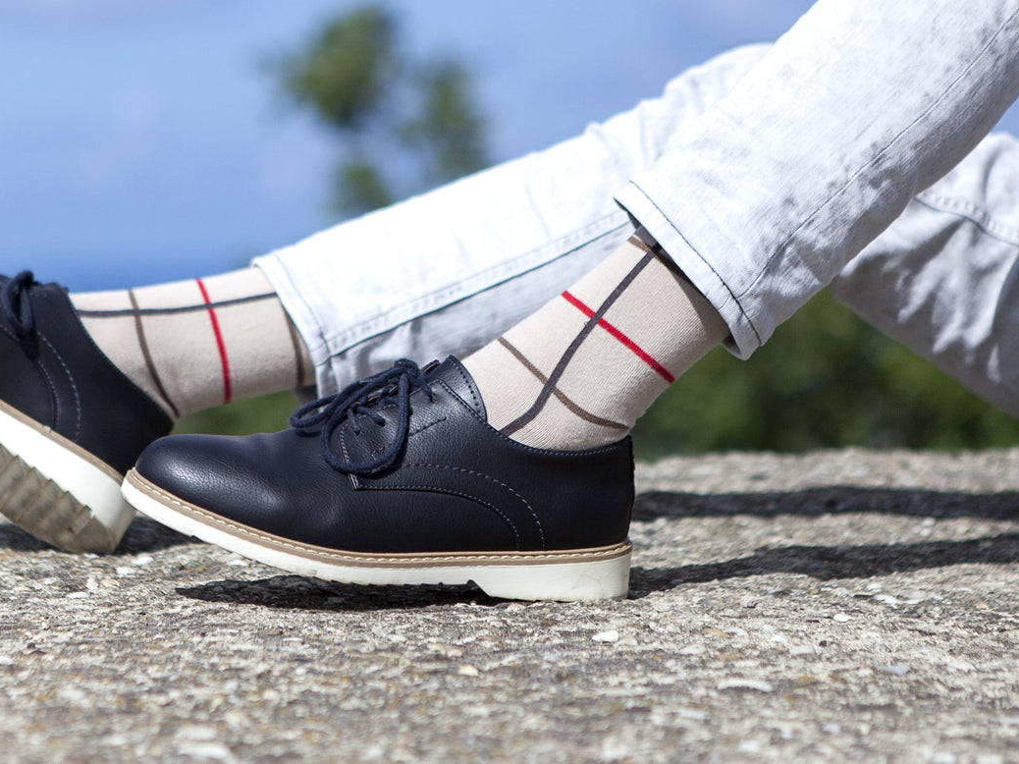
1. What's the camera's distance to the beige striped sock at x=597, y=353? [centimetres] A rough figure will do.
That's 115 centimetres.
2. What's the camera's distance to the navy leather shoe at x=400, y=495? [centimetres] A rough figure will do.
That's 116 centimetres.
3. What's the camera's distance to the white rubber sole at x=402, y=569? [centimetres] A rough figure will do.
That's 117 centimetres.
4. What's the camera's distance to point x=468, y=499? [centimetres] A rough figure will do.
That's 116 centimetres.
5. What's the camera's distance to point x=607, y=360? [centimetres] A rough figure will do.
That's 115 centimetres.
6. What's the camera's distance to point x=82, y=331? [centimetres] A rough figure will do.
That's 130 centimetres.
